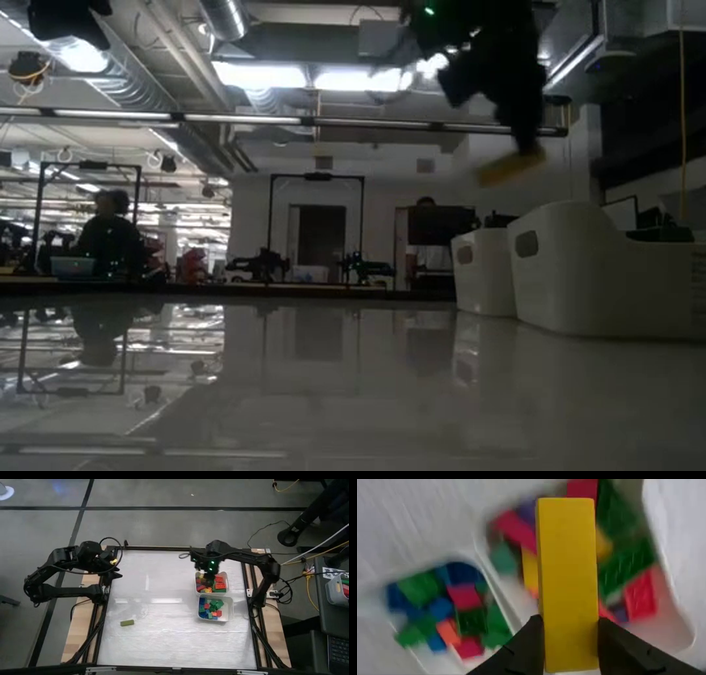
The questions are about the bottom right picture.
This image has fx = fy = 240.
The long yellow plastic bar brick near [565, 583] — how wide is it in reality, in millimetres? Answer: 24 mm.
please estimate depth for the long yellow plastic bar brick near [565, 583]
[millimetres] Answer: 99 mm.
